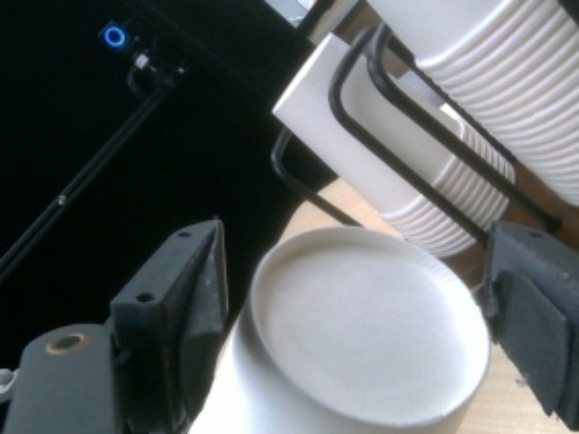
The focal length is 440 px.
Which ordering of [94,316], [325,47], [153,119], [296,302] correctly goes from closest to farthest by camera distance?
[296,302]
[325,47]
[94,316]
[153,119]

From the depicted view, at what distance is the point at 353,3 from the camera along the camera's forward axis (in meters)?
1.85

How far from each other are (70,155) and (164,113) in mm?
342

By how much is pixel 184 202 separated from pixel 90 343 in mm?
1483

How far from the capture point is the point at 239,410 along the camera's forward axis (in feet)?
0.27

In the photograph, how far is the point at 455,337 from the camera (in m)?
0.08

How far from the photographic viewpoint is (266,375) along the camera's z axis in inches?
3.01

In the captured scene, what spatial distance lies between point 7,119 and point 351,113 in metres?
1.42

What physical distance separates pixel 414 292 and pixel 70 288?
1.41 meters

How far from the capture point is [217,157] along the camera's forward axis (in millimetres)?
1590

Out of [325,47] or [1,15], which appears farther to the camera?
[1,15]

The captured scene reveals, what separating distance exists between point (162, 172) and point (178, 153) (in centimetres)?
8.8

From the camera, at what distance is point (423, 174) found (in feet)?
0.75

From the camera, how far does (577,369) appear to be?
68 mm

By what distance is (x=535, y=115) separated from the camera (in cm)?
16.0

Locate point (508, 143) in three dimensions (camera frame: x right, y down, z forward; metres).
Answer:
(0.093, -0.031, 0.184)

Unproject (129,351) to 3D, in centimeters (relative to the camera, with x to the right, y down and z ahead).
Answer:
(-2.4, 2.0, 6.8)

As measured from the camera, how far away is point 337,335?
0.08 meters

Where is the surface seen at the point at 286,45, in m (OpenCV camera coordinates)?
(-0.008, -0.543, 1.410)

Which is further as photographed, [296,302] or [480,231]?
[480,231]

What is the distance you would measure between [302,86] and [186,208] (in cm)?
132.9

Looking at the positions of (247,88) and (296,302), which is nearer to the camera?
(296,302)

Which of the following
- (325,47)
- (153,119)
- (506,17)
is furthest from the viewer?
(153,119)
